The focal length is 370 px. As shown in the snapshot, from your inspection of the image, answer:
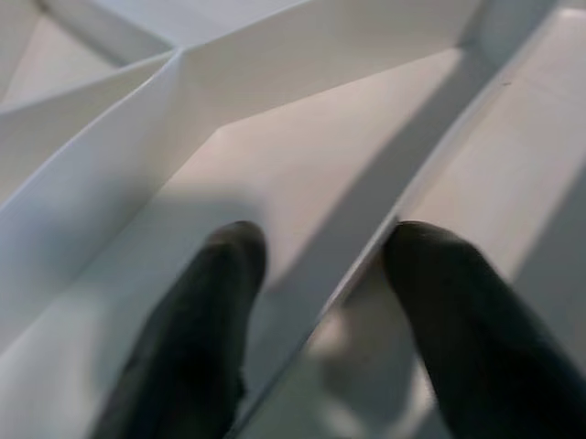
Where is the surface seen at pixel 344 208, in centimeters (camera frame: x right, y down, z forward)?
(1.5, -0.4, 12.0)

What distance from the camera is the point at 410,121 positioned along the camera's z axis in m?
0.129

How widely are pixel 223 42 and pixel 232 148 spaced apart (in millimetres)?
39

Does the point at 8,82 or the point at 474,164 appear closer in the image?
the point at 474,164

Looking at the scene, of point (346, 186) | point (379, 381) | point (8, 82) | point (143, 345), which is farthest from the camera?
point (8, 82)

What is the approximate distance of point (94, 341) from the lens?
0.116 meters

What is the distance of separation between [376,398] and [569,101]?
108 mm

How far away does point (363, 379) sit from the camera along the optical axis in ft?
0.304

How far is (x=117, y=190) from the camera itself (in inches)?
5.21

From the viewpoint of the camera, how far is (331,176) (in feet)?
0.425

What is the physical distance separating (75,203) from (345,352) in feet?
0.319

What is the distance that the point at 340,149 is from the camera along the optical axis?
134 mm

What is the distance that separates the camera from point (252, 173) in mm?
141

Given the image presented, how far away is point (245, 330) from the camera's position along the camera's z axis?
76 mm

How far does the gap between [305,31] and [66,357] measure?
131mm

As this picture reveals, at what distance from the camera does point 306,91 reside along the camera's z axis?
15.0cm

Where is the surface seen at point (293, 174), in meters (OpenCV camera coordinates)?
(-0.001, -0.017, 0.136)

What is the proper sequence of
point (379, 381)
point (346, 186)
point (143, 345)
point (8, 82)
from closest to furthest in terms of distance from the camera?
point (143, 345), point (379, 381), point (346, 186), point (8, 82)

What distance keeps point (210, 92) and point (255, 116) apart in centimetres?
2.0

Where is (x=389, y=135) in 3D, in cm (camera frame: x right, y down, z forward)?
(3.2, -2.9, 12.8)

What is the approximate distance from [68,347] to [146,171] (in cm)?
6.4

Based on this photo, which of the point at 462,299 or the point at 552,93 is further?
the point at 552,93

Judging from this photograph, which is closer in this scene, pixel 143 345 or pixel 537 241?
pixel 143 345
